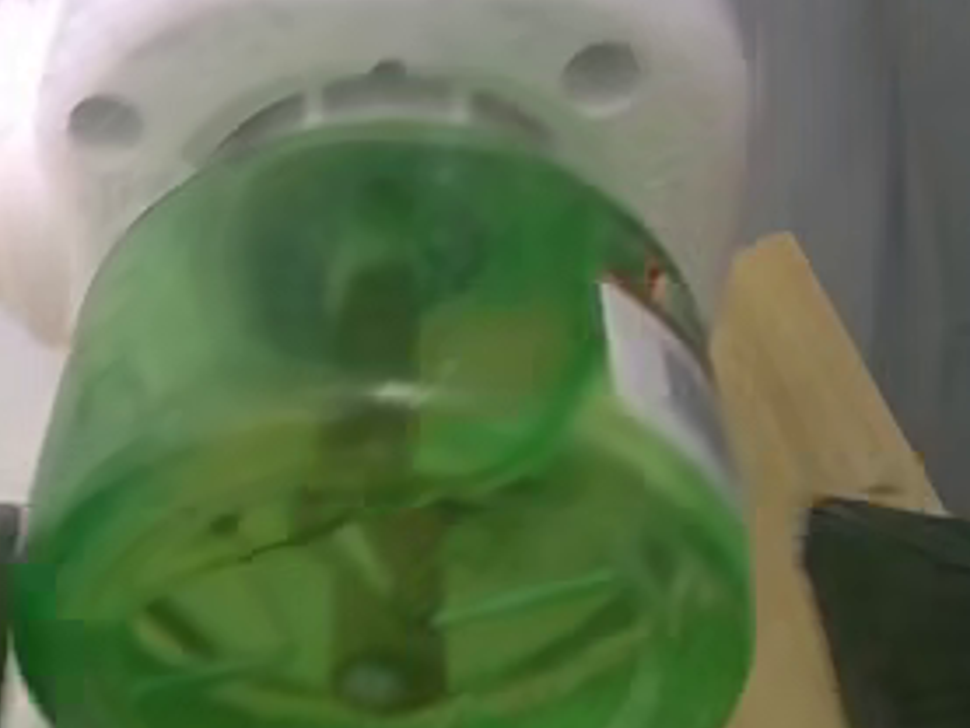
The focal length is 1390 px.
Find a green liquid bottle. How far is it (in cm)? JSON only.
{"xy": [485, 554], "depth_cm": 8.0}
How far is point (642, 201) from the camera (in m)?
0.10
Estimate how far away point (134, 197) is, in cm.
10.2
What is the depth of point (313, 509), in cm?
7.8
